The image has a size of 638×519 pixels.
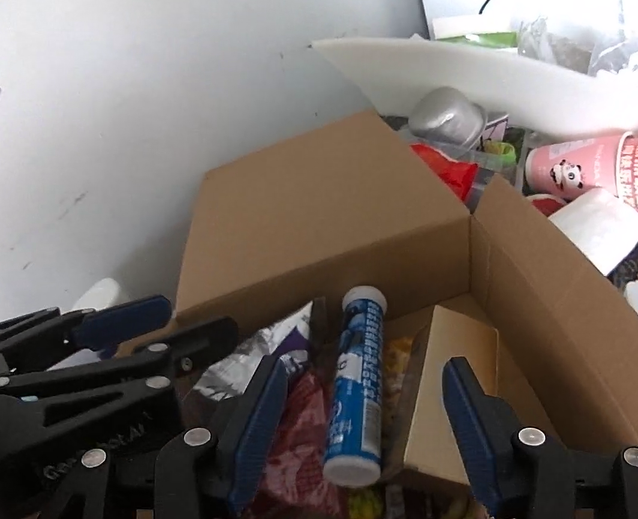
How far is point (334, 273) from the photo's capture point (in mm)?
261

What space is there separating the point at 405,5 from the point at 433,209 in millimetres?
816

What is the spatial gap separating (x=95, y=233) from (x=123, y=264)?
0.053 metres

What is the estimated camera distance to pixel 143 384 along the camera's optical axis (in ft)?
0.308

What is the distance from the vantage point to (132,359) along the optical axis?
11.1cm

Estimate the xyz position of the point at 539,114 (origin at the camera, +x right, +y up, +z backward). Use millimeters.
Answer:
(245, 168, -340)

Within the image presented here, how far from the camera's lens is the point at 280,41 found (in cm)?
51.3

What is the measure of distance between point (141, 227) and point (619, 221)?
50.8 centimetres

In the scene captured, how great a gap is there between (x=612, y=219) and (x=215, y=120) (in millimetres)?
479

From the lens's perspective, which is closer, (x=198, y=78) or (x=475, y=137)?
(x=475, y=137)

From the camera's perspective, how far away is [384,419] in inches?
7.44

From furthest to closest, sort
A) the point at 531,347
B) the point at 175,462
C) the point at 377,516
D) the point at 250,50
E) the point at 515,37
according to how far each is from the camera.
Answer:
the point at 250,50, the point at 515,37, the point at 531,347, the point at 377,516, the point at 175,462

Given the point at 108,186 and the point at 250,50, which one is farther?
the point at 250,50

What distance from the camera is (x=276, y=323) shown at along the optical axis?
258 mm

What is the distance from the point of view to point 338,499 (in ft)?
0.537

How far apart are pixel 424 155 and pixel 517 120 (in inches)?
6.14

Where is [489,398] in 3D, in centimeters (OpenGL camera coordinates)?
(4.5, -3.7, -8.5)

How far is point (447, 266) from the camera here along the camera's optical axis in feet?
0.907

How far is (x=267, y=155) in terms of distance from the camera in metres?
0.423

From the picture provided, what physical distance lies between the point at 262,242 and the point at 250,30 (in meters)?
0.372

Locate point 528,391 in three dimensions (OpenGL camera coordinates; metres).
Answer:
(0.146, -0.094, -0.218)

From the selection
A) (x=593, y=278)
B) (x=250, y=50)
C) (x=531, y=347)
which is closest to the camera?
(x=593, y=278)

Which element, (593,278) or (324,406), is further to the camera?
(324,406)
